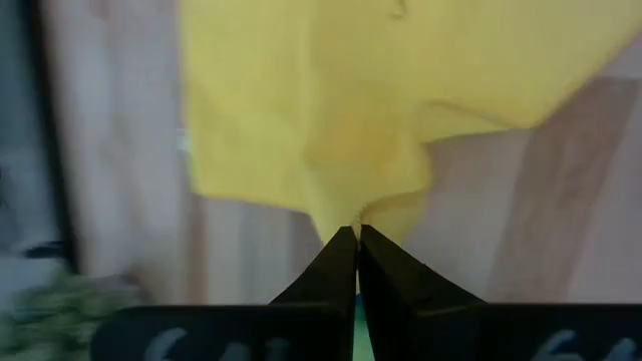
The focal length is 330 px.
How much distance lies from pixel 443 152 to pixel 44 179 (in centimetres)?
47.4

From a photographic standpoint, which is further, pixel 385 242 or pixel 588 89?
pixel 588 89

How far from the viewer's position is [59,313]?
0.309 meters

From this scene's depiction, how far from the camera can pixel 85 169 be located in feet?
1.310

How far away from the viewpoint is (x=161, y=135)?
1.098 ft

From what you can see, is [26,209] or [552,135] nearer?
[552,135]

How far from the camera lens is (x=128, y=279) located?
41.6 cm

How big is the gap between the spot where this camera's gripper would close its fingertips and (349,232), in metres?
0.011

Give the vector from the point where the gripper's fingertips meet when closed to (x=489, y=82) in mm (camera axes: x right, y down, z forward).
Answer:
(91, -81, 88)

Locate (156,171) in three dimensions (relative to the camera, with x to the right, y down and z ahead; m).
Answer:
(-0.180, -0.013, 0.349)

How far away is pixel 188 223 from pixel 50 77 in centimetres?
24.4

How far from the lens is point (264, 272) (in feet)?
1.053

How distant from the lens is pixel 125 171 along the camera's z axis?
370mm

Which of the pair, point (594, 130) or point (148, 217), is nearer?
point (594, 130)

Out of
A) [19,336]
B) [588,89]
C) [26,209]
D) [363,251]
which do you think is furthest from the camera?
[26,209]

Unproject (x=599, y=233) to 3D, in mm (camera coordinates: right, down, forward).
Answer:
(173, 31, 202)

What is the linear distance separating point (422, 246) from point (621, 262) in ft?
0.395

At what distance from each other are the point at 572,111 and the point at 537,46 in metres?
0.045

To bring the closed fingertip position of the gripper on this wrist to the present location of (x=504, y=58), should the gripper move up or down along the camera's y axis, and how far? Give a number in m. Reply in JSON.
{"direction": "up", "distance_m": 0.095}

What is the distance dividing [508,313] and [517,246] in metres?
0.222

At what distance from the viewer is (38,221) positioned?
0.425 metres

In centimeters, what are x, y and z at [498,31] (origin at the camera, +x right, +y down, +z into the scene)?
(10.4, -9.1, 19.2)

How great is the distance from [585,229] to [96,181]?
0.486 m

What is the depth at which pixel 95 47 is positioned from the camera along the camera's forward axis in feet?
1.126

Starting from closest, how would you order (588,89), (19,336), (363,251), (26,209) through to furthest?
(363,251) → (588,89) → (19,336) → (26,209)

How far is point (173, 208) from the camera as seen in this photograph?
35.2 cm

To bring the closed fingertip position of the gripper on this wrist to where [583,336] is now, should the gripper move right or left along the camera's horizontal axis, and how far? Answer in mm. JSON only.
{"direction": "right", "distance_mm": 18}
